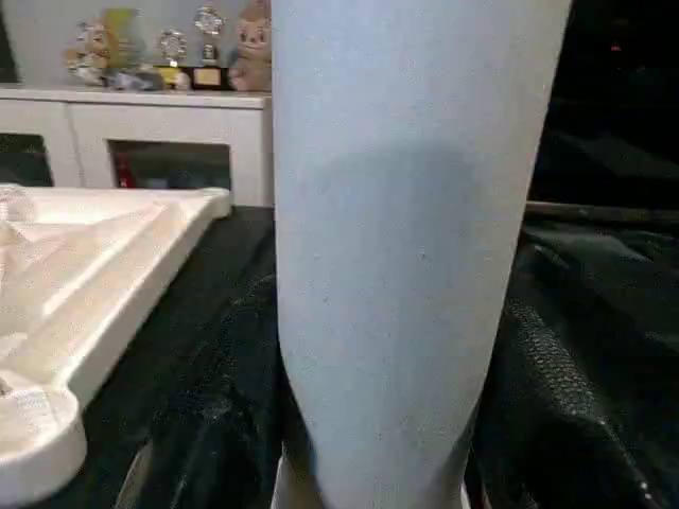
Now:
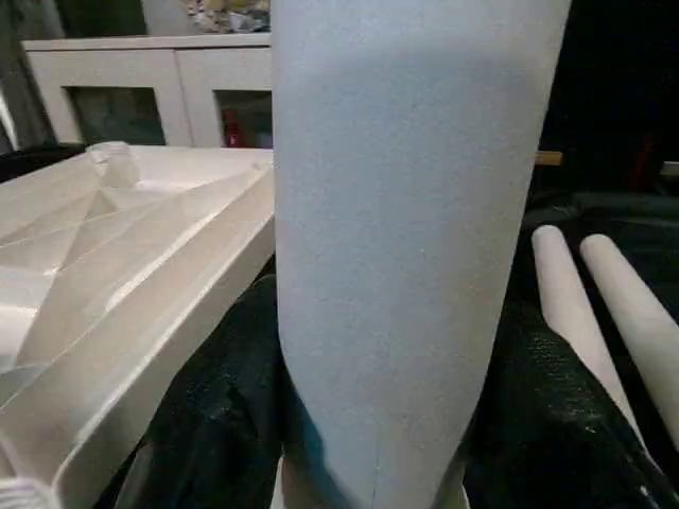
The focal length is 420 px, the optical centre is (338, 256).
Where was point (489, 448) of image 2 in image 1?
on the gripper
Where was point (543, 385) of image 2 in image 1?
on the gripper
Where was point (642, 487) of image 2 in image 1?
on the gripper
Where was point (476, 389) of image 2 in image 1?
on the gripper
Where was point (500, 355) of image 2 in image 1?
on the gripper
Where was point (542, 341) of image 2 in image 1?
on the gripper
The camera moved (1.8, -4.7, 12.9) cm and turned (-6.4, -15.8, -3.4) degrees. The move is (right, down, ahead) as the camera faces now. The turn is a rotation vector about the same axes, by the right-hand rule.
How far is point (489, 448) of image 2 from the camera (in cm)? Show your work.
Same point in image 1: it moves with the camera, so can't triangulate
Depth ≈ 7.4 cm
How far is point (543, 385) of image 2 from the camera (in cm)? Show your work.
Same point in image 1: it moves with the camera, so can't triangulate
Depth ≈ 6.5 cm
